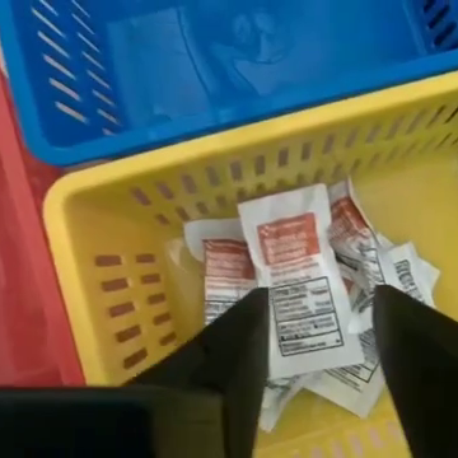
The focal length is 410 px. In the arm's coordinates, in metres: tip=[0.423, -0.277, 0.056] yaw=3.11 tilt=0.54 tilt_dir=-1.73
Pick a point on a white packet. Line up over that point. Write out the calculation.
White packet: at (285, 218)
Where the gripper would land: (304, 301)
Gap right in the picture ≈ -0.007 m
Gap up in the picture ≈ 0.028 m
Picture right, in the arm's axes = (cos(yaw), sin(yaw)) = (cos(3.11), sin(3.11)) = (-1.000, 0.032)
Picture up, in the arm's axes = (-sin(yaw), cos(yaw)) = (-0.032, -1.000)
Move = gap right × picture right + gap up × picture up = -0.007 × (-1.000, 0.032) + 0.028 × (-0.032, -1.000) = (0.006, -0.028) m
Goal = tip + move = (0.423, -0.277) + (0.006, -0.028) = (0.429, -0.305) m
Length of the move = √(0.006² + (-0.028)²) = 0.029 m
Already lined up (within 0.02 m)? 0.029 ≥ 0.02, so no
